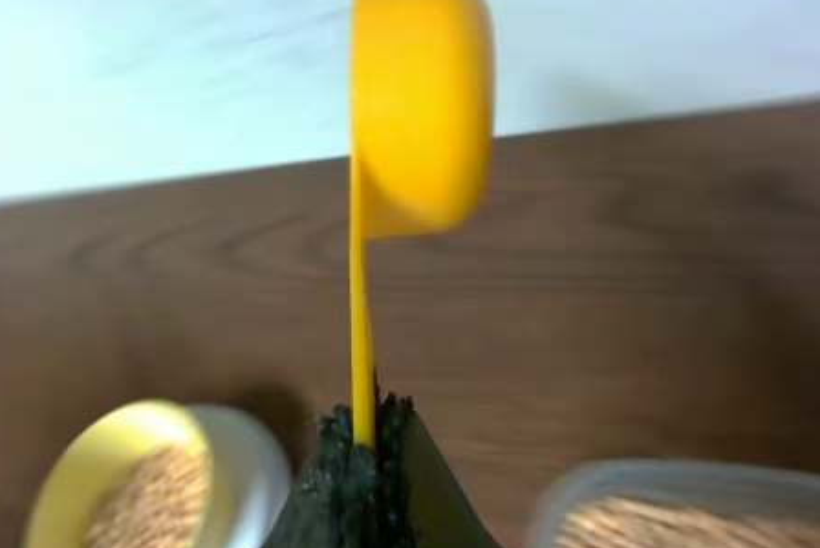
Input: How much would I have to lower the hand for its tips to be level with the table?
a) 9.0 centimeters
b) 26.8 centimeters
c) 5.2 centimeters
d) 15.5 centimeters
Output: b) 26.8 centimeters
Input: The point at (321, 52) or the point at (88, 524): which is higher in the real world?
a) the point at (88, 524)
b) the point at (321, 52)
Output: b) the point at (321, 52)
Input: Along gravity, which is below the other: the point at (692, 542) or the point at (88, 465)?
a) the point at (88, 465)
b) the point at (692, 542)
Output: b) the point at (692, 542)
